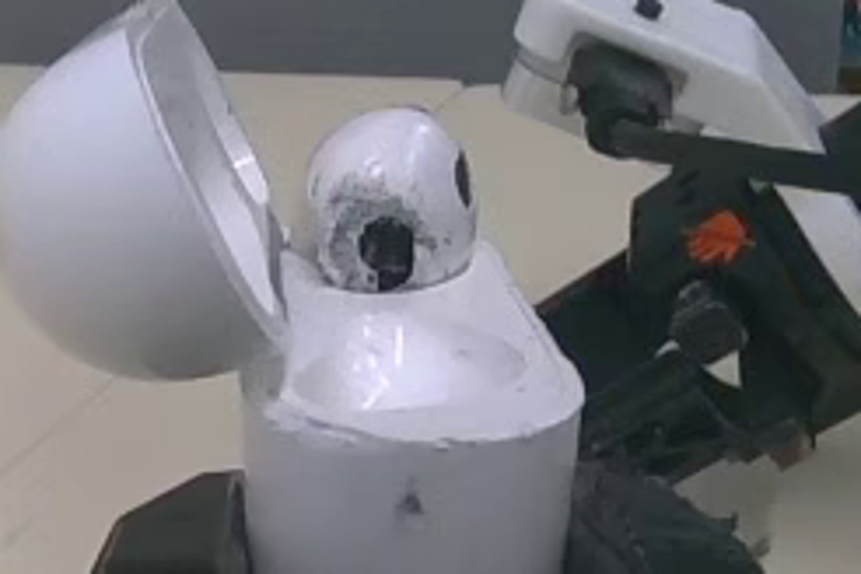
how wide would u say the lid @ (134, 236) is
Tell me briefly.
Probably around 16 millimeters.
What's the z-distance of the lid @ (134, 236) from the camera? Tell me briefly.
77 millimeters, roughly.
